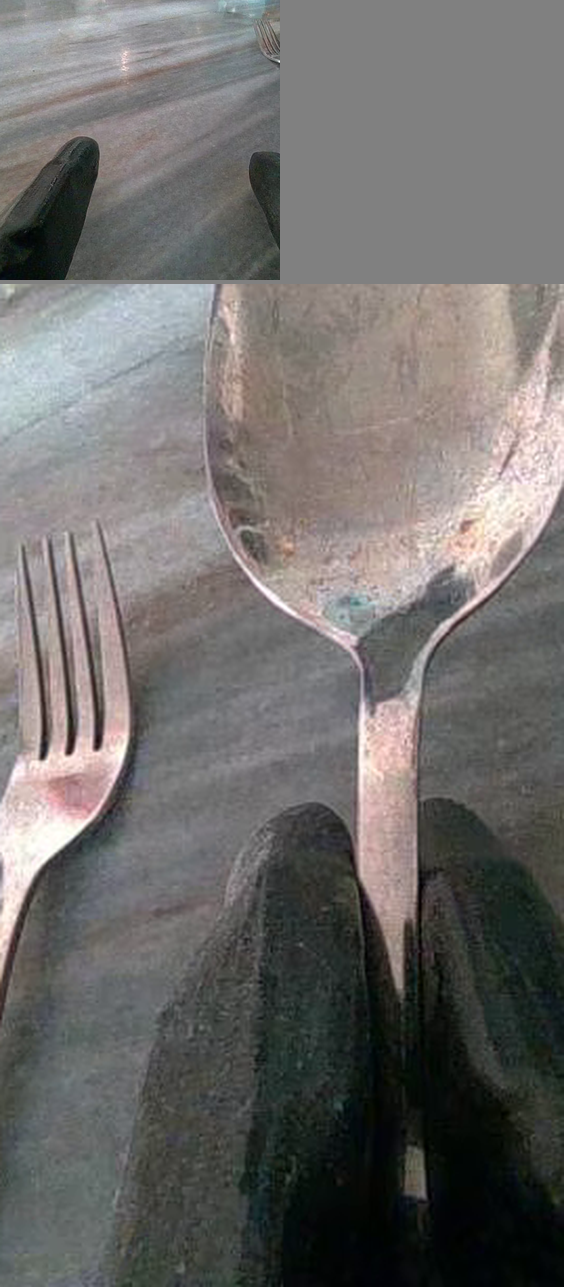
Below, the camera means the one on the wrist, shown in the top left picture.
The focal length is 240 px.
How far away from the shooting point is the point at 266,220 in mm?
84

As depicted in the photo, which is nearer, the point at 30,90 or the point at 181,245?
the point at 181,245

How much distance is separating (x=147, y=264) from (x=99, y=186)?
36mm

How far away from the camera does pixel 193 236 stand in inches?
3.37

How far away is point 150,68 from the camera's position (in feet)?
0.531

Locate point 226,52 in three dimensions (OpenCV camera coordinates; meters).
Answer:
(0.067, -0.067, 0.176)

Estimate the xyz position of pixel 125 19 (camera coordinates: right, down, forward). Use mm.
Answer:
(-13, -110, 215)

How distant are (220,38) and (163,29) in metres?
0.049

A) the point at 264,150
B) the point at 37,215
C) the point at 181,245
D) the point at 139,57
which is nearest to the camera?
the point at 37,215

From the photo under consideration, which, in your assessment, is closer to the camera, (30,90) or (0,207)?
(0,207)

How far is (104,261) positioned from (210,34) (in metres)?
0.190

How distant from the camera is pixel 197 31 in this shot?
0.199 m

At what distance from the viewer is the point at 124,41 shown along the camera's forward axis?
0.186m

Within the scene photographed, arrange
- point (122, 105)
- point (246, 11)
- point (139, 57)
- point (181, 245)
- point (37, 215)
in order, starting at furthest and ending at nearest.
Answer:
point (246, 11) > point (139, 57) > point (122, 105) > point (181, 245) > point (37, 215)

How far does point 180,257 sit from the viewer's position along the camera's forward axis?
8.1 centimetres

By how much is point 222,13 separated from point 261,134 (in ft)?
0.548

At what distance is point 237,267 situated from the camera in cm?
7.7

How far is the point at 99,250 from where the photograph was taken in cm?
8.1

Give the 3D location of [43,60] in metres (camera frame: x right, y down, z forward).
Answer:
(-0.066, -0.055, 0.167)

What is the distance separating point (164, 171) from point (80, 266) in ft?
0.161

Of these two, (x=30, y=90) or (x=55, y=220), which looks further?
(x=30, y=90)

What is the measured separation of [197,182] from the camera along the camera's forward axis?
0.101 metres
